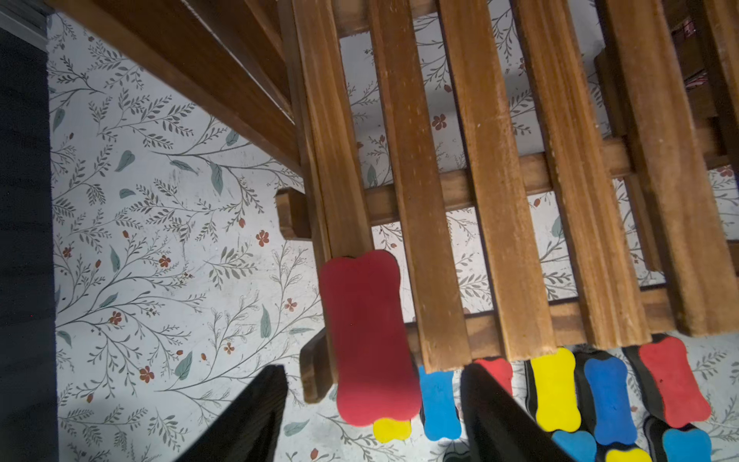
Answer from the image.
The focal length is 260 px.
### Which is more close to camera, the red eraser at x=378, y=392 or the yellow eraser at x=558, y=414?
Of the yellow eraser at x=558, y=414 and the red eraser at x=378, y=392, the one nearer the lens is the red eraser.

### To grasp the red eraser at x=378, y=392, what opening width is needed? Roughly is fine.
Measured across, the red eraser at x=378, y=392 comes to 32 mm.

### Distance of the blue eraser at x=442, y=426 from the lens? Roughly is fine.
The image puts the blue eraser at x=442, y=426 at a depth of 249 mm.

### How far would I have to move to get from the blue eraser at x=442, y=426 to the red eraser at x=378, y=392 in a straight line? Roughly is fine.
As the crow flies, the blue eraser at x=442, y=426 to the red eraser at x=378, y=392 is 193 mm.

